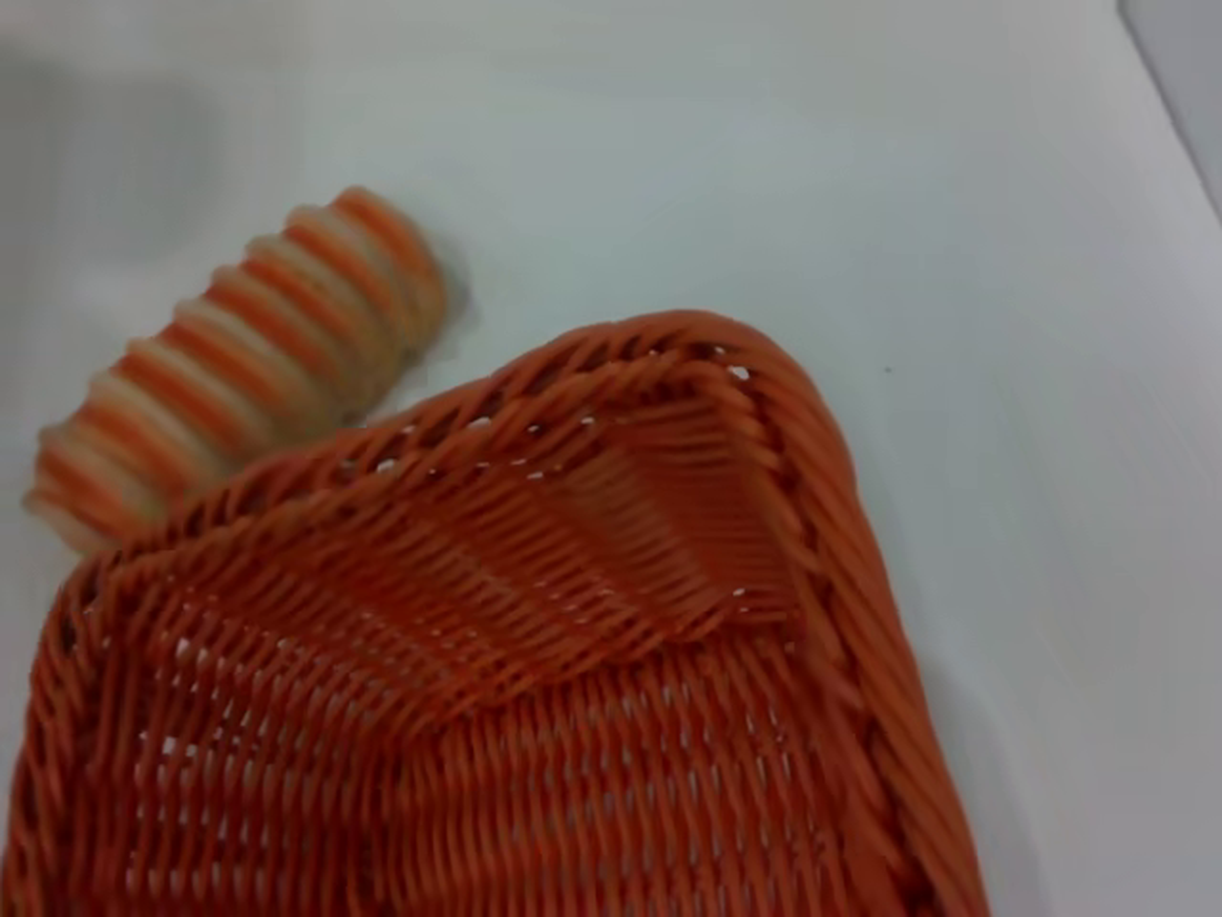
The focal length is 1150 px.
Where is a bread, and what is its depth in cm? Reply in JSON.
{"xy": [230, 354], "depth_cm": 34.6}
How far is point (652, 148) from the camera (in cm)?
42.9
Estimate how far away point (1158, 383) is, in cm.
38.7
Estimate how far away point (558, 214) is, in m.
0.417
